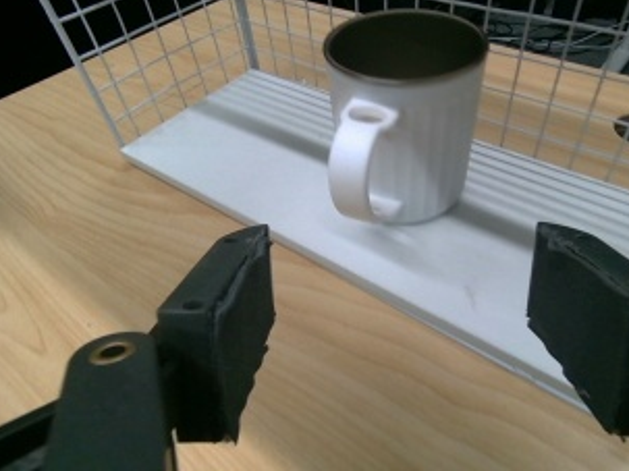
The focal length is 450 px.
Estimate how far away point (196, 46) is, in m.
0.516
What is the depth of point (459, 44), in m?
0.254
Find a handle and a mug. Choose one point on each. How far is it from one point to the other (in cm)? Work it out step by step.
Handle: at (366, 121), depth ~ 22.1 cm
Mug: at (405, 54), depth ~ 27.9 cm
Difference across the image ~ 6.0 cm
Depth difference = 27.9 - 22.1 = 5.8 cm
Distance = sqrt(difference across the image**2 + depth difference**2) = sqrt(6.0**2 + 5.8**2) = 8.3 cm
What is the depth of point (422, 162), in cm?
24.6
